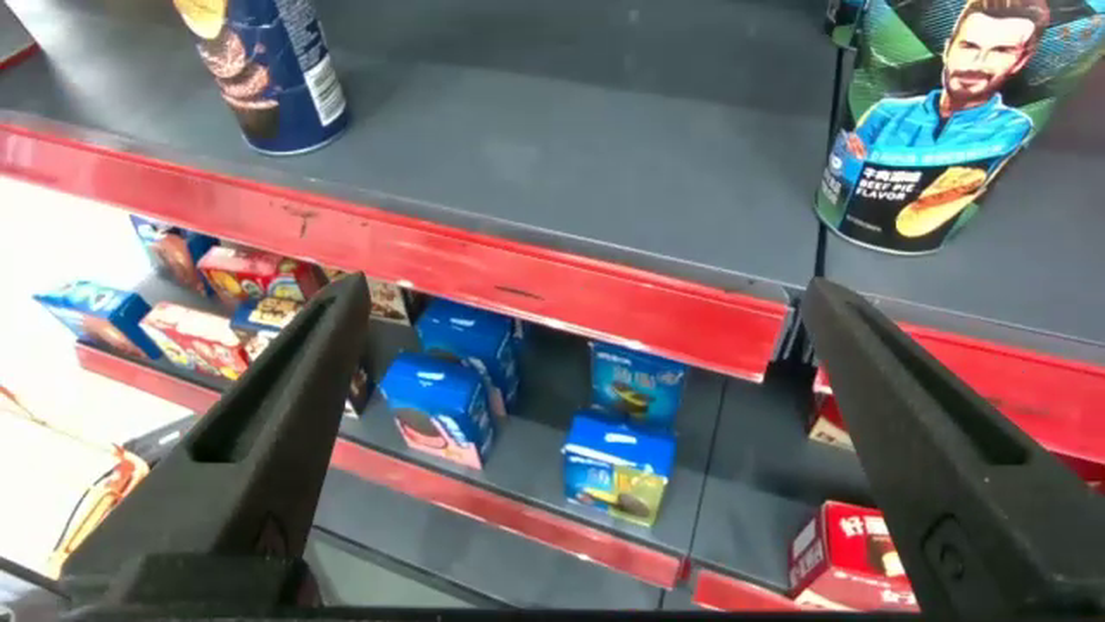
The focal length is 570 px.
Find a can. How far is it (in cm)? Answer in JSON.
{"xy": [263, 49], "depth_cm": 28.5}
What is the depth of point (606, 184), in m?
0.301
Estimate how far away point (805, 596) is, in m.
0.490
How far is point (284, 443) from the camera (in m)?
0.082
